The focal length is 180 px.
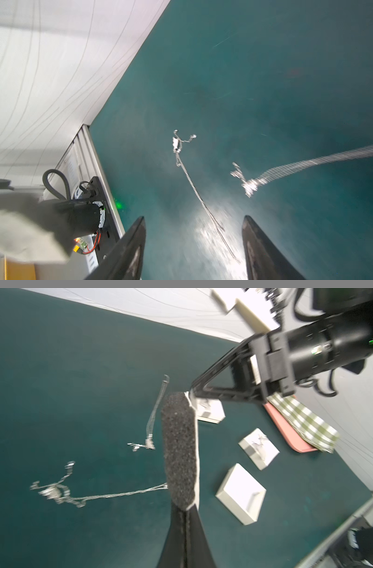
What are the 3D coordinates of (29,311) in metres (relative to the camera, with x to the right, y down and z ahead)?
(-0.363, -0.252, 0.398)

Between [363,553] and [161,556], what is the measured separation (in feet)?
1.755

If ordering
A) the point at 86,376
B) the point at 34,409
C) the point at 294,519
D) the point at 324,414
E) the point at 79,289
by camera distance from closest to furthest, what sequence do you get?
the point at 34,409
the point at 86,376
the point at 294,519
the point at 79,289
the point at 324,414

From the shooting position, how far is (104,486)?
28.0cm

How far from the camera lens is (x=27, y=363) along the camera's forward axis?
33.2 centimetres

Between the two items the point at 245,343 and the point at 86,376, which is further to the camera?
the point at 86,376

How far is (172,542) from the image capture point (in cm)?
7.3

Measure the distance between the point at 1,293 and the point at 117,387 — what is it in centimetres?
33.7

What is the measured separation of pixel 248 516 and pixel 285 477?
0.189m

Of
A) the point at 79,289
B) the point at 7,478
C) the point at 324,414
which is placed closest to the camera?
the point at 7,478

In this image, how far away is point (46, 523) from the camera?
0.761 feet

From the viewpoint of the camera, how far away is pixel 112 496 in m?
0.278

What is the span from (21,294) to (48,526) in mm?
507

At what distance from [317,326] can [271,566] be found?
34.7 centimetres

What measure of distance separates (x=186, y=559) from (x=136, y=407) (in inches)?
13.51

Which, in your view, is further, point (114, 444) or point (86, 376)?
point (86, 376)

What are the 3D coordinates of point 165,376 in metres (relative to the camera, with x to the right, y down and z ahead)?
(-0.056, -0.131, 0.482)

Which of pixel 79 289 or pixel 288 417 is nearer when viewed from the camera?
pixel 79 289

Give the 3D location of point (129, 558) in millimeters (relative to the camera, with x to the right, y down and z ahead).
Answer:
(-74, 158, 250)

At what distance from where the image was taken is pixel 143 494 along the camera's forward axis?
0.981 feet

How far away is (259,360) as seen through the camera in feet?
0.643

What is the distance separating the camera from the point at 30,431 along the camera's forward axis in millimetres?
277

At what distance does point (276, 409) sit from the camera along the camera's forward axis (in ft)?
2.028
